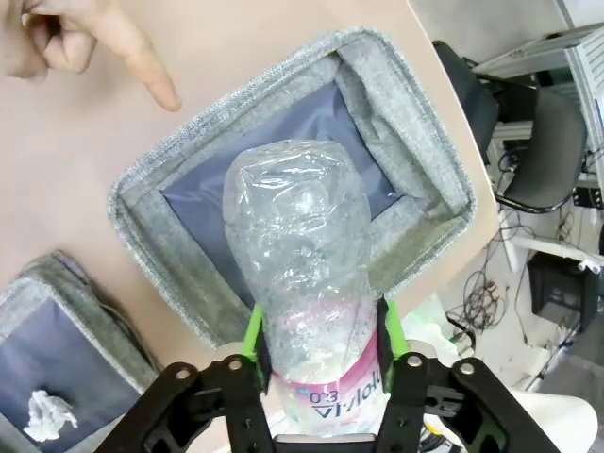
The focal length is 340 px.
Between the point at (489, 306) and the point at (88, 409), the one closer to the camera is the point at (88, 409).
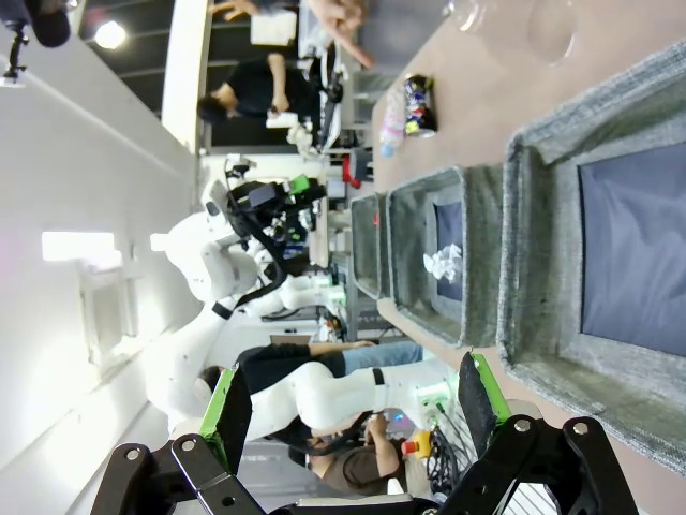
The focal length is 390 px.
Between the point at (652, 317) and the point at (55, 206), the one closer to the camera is the point at (652, 317).
